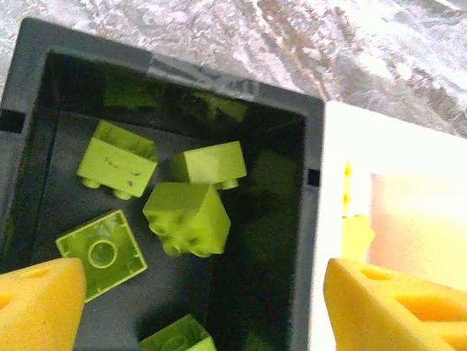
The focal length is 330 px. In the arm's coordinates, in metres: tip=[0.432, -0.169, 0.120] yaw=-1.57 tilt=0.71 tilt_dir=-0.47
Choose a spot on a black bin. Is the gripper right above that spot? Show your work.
Black bin: pixel (8, 160)
Going straight down, the gripper lands at: (138, 244)
Error right in the image: about -0.054 m
Error up in the image: about 0.033 m
Image right, in the arm's axes = (cos(yaw), sin(yaw)) = (cos(-1.57), sin(-1.57)) = (0.001, -1.000)
Image up, in the arm's axes = (-sin(yaw), cos(yaw)) = (1.000, 0.001)
Move = error right * image right + error up * image up = -0.054 * (0.001, -1.000) + 0.033 * (1.000, 0.001) = (0.033, 0.054) m
Goal = tip + move = (0.432, -0.169) + (0.033, 0.054) = (0.465, -0.115) m
Distance to move = sqrt(0.033^2 + 0.054^2) = 0.063 m
Lined up (within 0.02 m)? 0.063 >= 0.02, so no
